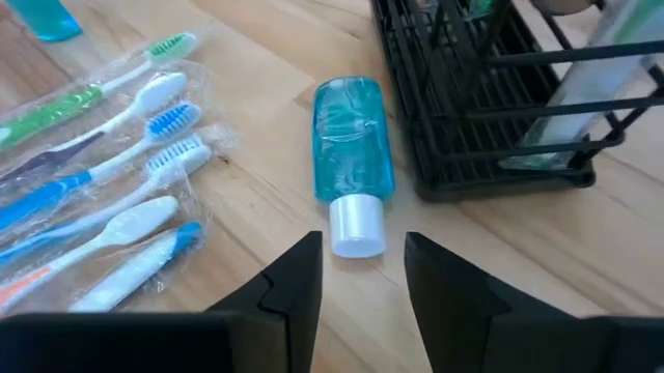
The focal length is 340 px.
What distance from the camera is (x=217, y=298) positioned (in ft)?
0.471

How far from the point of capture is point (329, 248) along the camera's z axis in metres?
0.150

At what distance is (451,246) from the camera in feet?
0.481

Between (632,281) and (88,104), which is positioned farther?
(88,104)

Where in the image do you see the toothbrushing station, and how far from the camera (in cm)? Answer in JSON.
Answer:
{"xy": [488, 114], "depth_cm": 10.9}

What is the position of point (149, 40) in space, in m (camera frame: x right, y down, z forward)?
(-0.126, -0.102, 0.232)

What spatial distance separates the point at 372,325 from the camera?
134mm

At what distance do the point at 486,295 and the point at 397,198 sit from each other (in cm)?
9.6

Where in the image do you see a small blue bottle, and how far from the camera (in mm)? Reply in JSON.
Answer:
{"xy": [353, 155], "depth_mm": 153}

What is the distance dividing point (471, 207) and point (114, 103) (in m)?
0.211

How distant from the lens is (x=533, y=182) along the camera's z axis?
0.477 ft

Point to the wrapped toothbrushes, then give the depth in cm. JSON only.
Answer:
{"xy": [106, 190], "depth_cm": 17.4}

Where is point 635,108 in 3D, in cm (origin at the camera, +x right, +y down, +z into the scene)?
(10.2, -2.7, 11.3)

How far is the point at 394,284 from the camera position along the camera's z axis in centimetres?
14.1

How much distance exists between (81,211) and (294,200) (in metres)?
0.109

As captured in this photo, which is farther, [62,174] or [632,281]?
[62,174]

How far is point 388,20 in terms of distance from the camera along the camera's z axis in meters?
0.199

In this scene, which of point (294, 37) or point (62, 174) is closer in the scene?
point (62, 174)

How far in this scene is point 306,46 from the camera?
21.7 cm

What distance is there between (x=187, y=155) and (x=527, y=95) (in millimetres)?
170
